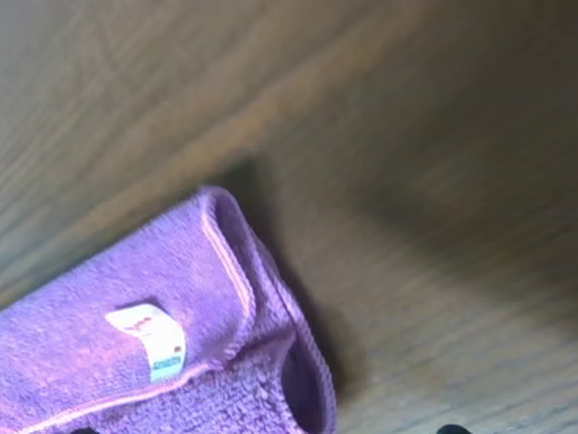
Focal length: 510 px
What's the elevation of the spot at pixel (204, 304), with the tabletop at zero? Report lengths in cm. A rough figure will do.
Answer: 2
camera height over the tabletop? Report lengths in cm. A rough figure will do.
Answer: 16
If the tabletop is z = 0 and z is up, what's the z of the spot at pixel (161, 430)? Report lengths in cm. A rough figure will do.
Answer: 3
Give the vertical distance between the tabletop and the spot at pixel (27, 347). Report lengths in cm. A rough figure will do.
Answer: 3
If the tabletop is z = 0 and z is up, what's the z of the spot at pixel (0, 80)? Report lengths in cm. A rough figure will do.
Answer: 0
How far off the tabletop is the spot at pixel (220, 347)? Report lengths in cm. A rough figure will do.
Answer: 2
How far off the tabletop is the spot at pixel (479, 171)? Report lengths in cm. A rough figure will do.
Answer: 0
